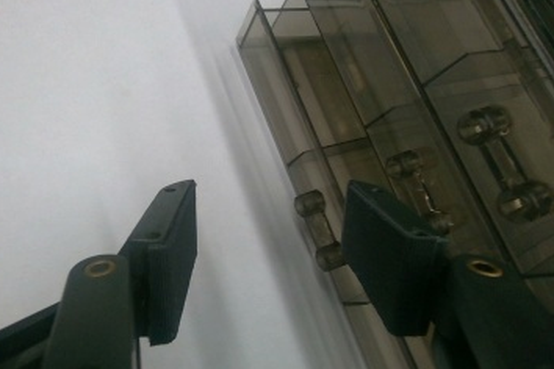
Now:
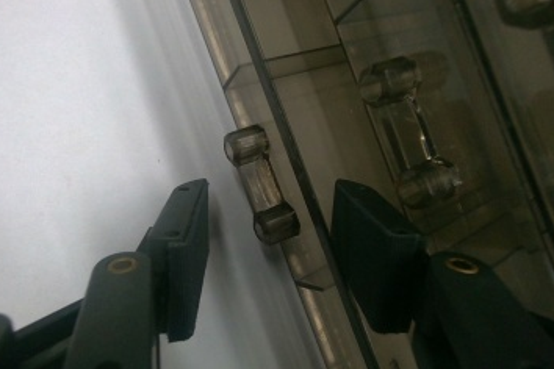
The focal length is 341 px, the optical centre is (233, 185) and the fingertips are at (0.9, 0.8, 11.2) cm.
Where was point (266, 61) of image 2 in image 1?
[323, 148]
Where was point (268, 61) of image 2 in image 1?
[324, 148]
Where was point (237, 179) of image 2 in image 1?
[302, 227]
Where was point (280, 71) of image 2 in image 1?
[331, 153]
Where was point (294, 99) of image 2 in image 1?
[341, 172]
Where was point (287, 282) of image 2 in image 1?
[335, 303]
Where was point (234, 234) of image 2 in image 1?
[295, 266]
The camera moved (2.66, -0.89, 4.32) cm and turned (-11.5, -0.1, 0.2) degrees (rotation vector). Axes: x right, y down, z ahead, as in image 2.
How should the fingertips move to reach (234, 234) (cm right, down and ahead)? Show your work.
In image 1: (295, 266)
Lens distortion: small
Corrected for the turn = (295, 266) rotated by (11.5, 0.1, -0.2) degrees = (294, 196)
Shift in x = 294 - 234 = 60 px
Pixels from centre = 294 - 233 = 61 px
Depth = (focal length · move right - pixels from centre · move ahead) / shift = (341 · 2.66 - 61 · 4.32) / 60 = (907.06 - 263.52) / 60 = 643.54 / 60 = 10.7 cm
Right of the camera = (x - centre x) · depth / focal length = (234 - 233) · 10.7 / 341 = 0.0 cm
Down from the camera = (y - centre y) · depth / focal length = (234 - 185) · 10.7 / 341 = 1.5 cm
Offset = (right, down, depth) - fingertips = (0.0, 1.5, 10.7) - (0.9, 0.8, 11.2) = (-0.9, 0.7, -0.5) cm
Between the fingers? yes
